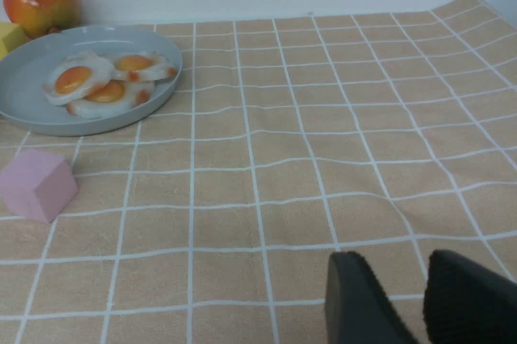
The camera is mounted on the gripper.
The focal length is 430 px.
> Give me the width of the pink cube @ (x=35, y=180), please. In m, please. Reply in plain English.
The true width of the pink cube @ (x=35, y=180) is 0.054 m.
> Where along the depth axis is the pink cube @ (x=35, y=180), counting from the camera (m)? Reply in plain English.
The camera is separated from the pink cube @ (x=35, y=180) by 0.288 m.
